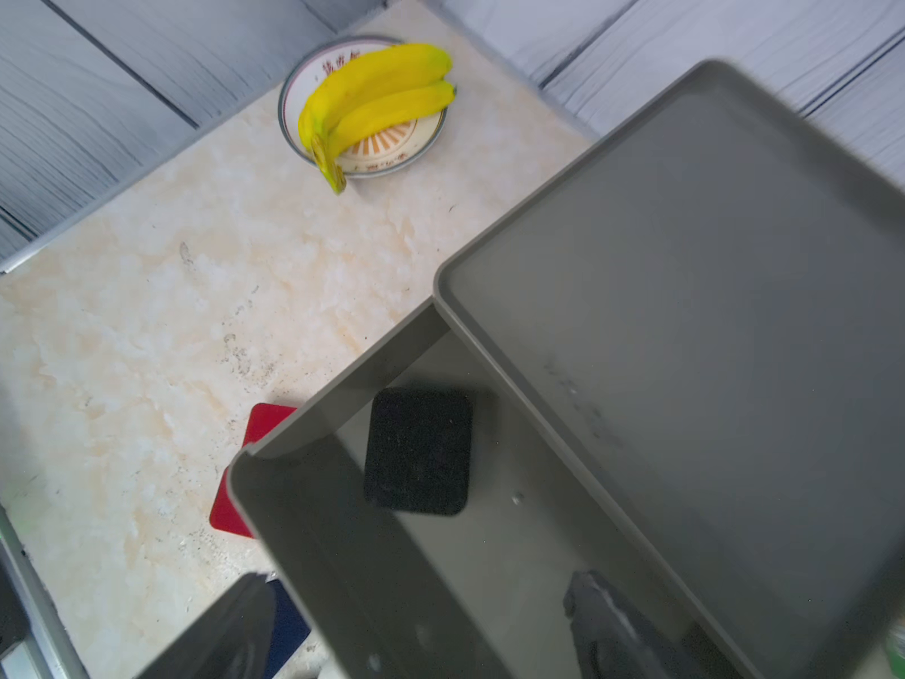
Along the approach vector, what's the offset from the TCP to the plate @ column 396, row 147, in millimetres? Looking down the gripper's axis, the fingertips are behind the plate @ column 396, row 147 by 425 mm.
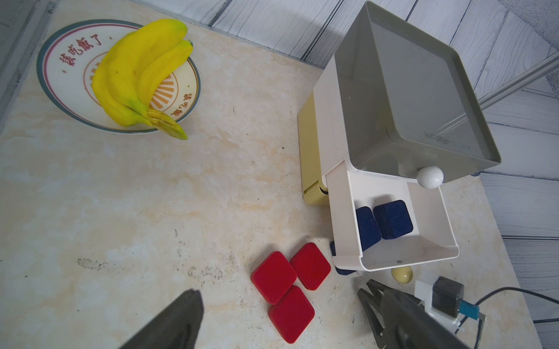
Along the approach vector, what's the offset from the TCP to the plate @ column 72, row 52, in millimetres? Looking down the gripper's axis, the fingertips are behind the plate @ column 72, row 52 by 279 mm.
